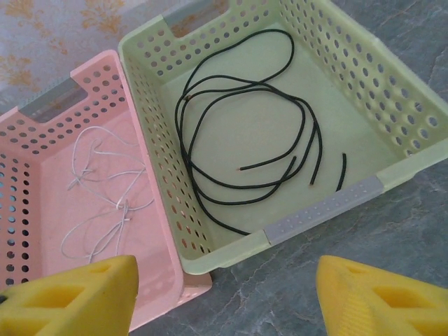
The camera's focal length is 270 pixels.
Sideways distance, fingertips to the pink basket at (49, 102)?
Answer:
Left by 22.1 cm
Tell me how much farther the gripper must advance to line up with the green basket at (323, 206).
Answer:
~7.6 cm
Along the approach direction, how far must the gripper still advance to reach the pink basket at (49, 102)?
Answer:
~27.0 cm
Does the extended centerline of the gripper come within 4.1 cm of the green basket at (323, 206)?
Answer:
No
